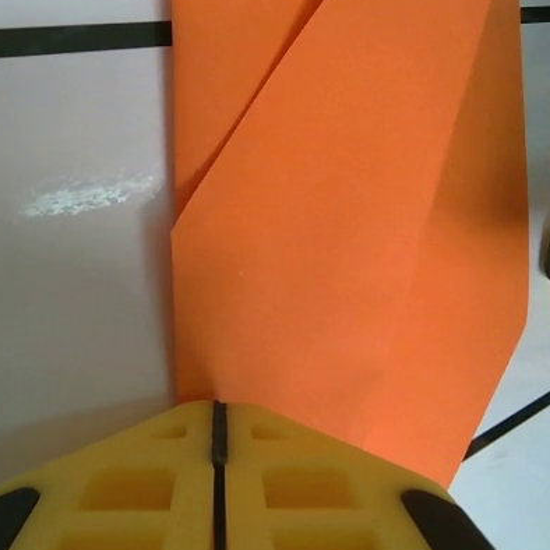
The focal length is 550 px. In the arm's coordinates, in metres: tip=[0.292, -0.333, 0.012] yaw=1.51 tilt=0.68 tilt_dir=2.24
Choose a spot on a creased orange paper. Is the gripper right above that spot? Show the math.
Creased orange paper: pixel (349, 165)
Spot straight below the gripper: (209, 422)
Gap right in the image ≈ 0.027 m
Gap up in the image ≈ 0.045 m
Image right, in the arm's axes = (cos(yaw), sin(yaw)) = (cos(1.51), sin(1.51)) = (0.061, 0.998)
Image up, in the arm's axes = (-sin(yaw), cos(yaw)) = (-0.998, 0.061)
Move = gap right × image right + gap up × image up = 0.027 × (0.061, 0.998) + 0.045 × (-0.998, 0.061) = (-0.043, 0.030) m
Goal = tip + move = (0.292, -0.333) + (-0.043, 0.030) = (0.249, -0.303) m
Length of the move = √((-0.043)² + 0.030²) = 0.052 m
Lined up (within 0.02 m)? 0.052 ≥ 0.02, so no
